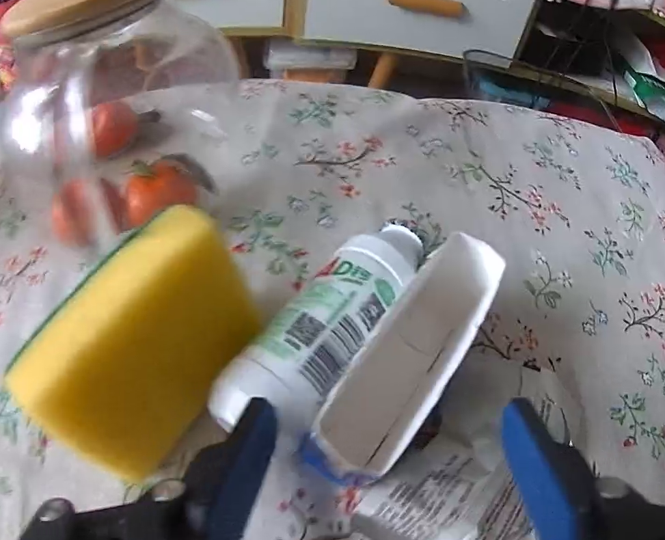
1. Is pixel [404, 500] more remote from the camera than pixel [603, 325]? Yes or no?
no
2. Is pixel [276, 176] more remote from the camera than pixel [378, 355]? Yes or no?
yes
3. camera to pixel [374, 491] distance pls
13.7 centimeters
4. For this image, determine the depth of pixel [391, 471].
14.2 centimeters
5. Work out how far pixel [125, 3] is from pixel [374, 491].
20.6 centimeters
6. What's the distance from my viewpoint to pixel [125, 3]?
12.2 centimeters
